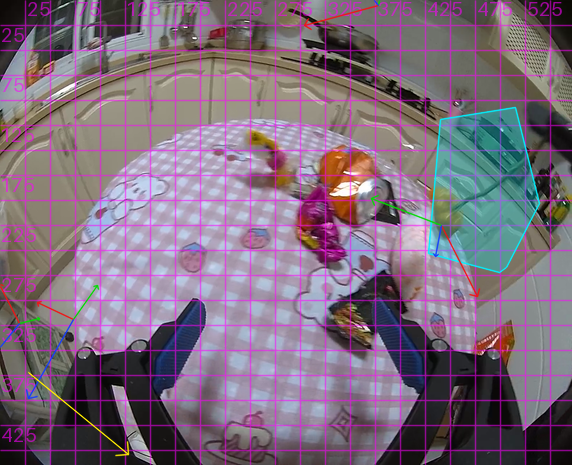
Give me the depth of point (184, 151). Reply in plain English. 29.8 centimeters, roughly.
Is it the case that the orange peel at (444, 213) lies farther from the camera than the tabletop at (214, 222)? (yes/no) No.
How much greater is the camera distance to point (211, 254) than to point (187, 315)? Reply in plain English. About 11.0 centimeters.
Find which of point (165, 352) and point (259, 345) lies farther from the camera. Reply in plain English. Point (259, 345) sits farther back.
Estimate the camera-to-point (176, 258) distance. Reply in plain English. Estimated at 19.0 centimeters.
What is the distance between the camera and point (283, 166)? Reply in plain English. Roughly 26.3 centimeters.
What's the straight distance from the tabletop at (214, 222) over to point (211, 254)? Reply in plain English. Around 4.2 centimeters.
